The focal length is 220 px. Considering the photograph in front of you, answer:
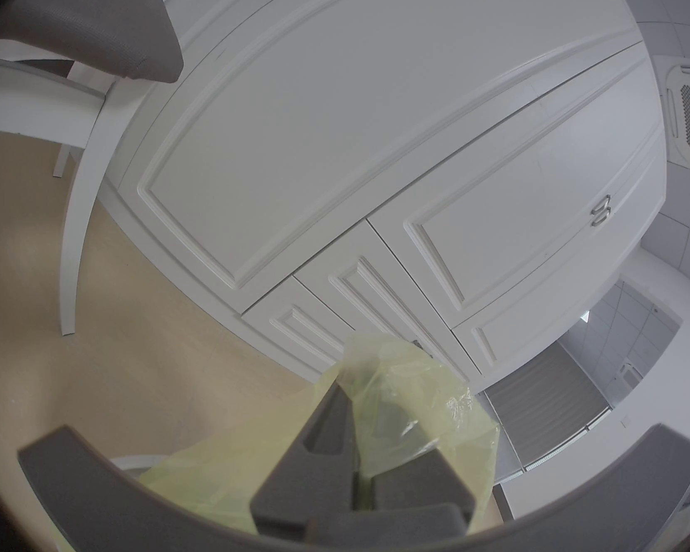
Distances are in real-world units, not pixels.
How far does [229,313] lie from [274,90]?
47.2cm

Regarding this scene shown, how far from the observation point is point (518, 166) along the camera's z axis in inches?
12.51

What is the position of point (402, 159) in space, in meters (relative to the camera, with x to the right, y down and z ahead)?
(0.095, -0.193, 0.321)

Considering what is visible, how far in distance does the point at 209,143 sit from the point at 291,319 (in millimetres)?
391

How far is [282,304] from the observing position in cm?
47.0

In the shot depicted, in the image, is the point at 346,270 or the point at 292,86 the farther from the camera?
the point at 346,270

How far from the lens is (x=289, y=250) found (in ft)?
1.323

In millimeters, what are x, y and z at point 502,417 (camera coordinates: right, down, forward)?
(4095, 3908, 4322)

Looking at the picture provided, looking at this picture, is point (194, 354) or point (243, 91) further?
point (194, 354)

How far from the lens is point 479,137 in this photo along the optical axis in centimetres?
29.5

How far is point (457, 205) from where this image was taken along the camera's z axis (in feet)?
1.196

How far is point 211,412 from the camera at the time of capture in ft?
1.189

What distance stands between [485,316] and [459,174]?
1.337 ft

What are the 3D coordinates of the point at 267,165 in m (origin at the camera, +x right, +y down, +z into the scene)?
(-0.130, -0.179, 0.321)

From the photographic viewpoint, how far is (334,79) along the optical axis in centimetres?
25.3

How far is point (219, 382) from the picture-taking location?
0.420m

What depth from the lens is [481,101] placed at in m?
0.261

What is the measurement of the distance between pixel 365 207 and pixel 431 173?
13.4 centimetres

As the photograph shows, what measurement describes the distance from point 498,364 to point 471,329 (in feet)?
1.036

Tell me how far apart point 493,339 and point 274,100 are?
0.828m

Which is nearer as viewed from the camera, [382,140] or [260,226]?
[382,140]
